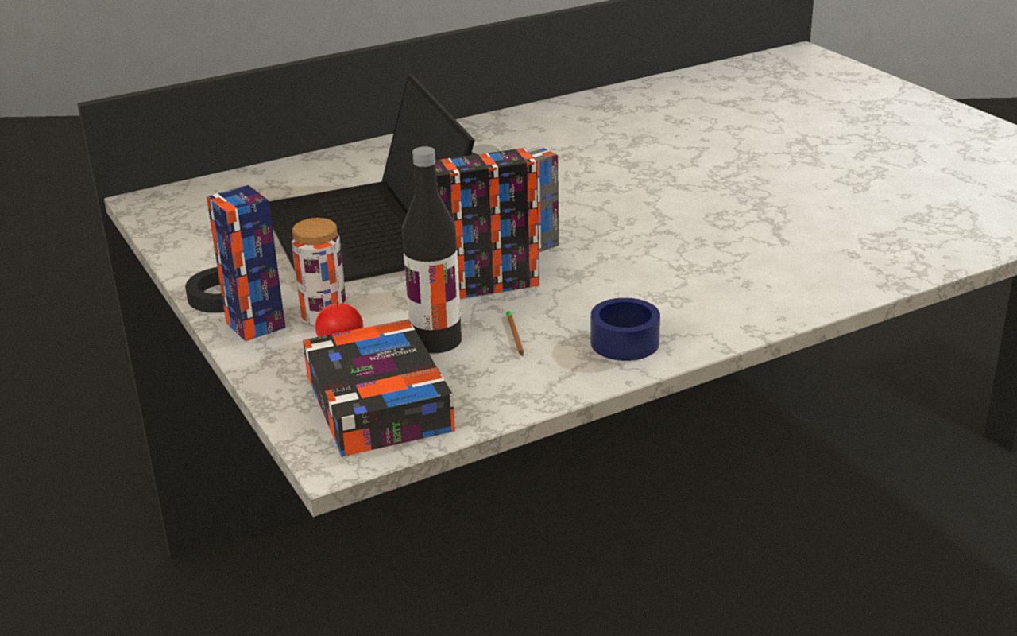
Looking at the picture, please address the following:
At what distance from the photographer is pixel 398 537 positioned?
9.498ft

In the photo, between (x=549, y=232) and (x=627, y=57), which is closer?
(x=549, y=232)

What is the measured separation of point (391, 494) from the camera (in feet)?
9.941

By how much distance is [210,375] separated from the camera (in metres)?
2.701

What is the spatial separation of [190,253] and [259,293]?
337mm

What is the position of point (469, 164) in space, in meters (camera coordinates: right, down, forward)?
(-0.059, -0.231, 1.978)

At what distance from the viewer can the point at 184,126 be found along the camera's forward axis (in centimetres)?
244.7

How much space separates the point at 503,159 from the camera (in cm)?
199.0

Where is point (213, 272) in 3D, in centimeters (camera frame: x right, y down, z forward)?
(-47.3, -7.3, 210.7)

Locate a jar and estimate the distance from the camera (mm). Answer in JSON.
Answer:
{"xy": [317, 266], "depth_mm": 1934}

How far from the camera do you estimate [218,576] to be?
280.0cm

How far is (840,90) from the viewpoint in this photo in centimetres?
280.7

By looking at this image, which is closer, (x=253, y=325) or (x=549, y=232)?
(x=253, y=325)

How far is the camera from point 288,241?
7.298ft

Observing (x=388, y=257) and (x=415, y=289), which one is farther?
(x=388, y=257)

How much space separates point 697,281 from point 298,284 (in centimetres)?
62.4

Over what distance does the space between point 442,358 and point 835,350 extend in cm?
189.0

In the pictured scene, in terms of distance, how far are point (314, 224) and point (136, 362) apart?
83.0 cm
